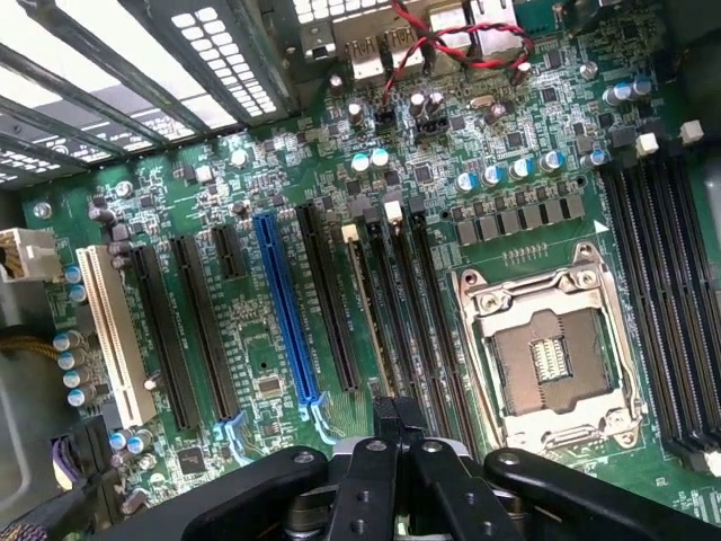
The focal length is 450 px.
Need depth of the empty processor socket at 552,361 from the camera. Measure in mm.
Its depth is about 214 mm.

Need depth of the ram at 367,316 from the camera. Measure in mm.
Its depth is about 212 mm.

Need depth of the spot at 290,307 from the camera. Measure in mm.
Its depth is about 206 mm.

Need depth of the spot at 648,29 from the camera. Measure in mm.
Its depth is about 209 mm.

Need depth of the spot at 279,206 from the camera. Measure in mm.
Its depth is about 215 mm.

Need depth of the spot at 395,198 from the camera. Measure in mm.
Its depth is about 206 mm.

